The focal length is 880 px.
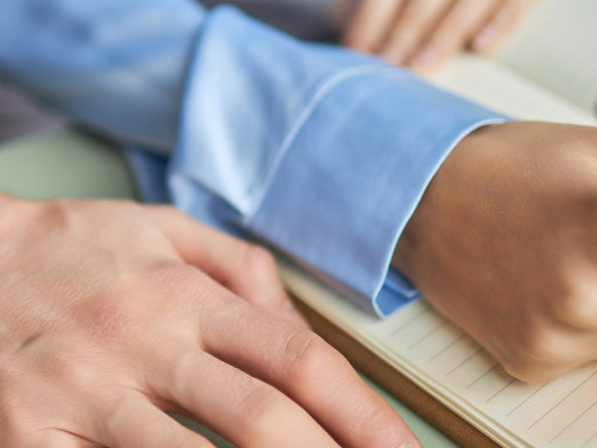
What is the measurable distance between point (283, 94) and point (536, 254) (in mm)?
180

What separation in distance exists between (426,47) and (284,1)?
27cm

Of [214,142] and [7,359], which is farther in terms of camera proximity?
[214,142]

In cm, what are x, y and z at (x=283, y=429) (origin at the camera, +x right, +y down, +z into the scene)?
(-1, 9, 38)

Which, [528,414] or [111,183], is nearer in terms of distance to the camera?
[528,414]

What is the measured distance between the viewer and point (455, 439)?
412 mm

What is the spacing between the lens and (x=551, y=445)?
1.27 feet

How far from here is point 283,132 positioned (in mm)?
503

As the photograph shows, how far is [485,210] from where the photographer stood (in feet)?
1.41

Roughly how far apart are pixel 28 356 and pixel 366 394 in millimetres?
154

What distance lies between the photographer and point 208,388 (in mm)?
392

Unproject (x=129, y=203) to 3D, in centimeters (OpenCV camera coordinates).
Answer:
(-9, -1, 48)

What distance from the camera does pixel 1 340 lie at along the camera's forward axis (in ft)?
1.34

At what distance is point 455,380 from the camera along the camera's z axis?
42 cm

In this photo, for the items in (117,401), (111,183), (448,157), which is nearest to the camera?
(117,401)

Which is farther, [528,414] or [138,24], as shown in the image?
[138,24]

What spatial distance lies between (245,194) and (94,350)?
14 cm

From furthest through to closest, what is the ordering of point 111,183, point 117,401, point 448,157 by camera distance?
point 111,183, point 448,157, point 117,401

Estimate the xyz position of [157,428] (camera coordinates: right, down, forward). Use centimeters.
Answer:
(-6, 9, 38)

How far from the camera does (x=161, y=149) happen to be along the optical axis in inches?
22.5

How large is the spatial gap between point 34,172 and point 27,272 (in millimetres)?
144

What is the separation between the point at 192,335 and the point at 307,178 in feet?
0.39

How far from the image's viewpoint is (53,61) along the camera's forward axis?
2.03 ft
